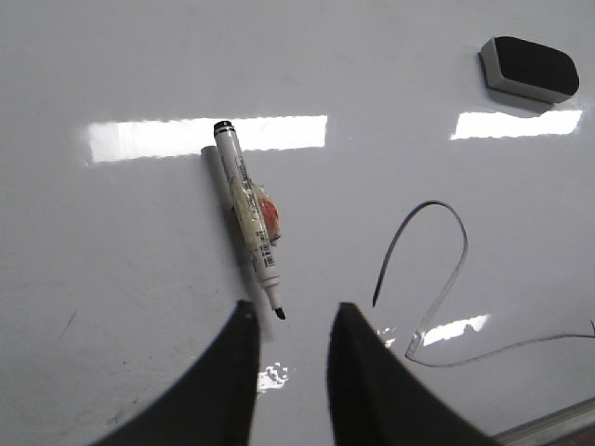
<question>How long is the marker from one end to the other? In m, please. Tell me briefly.</question>
<answer>0.132 m end to end.</answer>
<question>Find the true width of the marker. In m, please. Tell me briefly.</question>
<answer>Maybe 0.015 m.</answer>
<question>How far are the black eraser at pixel (534, 70) and the marker at pixel (246, 206) from each other? In m, please. Answer in a sentence.</question>
<answer>I get 0.360 m.</answer>
